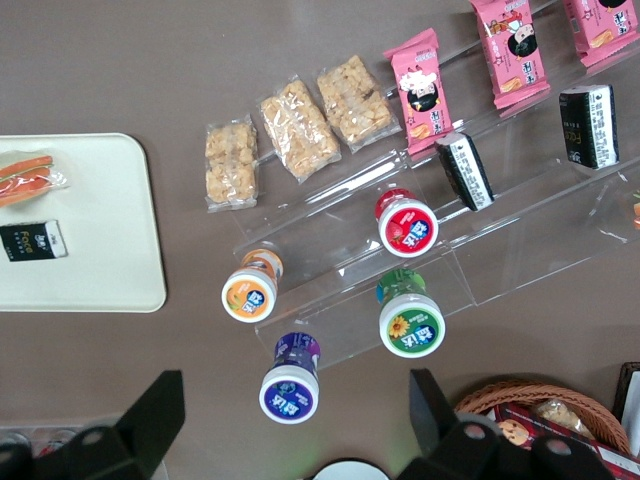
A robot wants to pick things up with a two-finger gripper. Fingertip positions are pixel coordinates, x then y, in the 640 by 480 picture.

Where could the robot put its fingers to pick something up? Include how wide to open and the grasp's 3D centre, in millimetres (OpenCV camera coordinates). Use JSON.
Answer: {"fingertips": [[437, 181], [485, 159]], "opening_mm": 52, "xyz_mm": [142, -73, 400]}

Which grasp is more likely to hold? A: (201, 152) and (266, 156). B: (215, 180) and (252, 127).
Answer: A

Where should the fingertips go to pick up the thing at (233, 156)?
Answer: [[201, 167], [266, 163]]

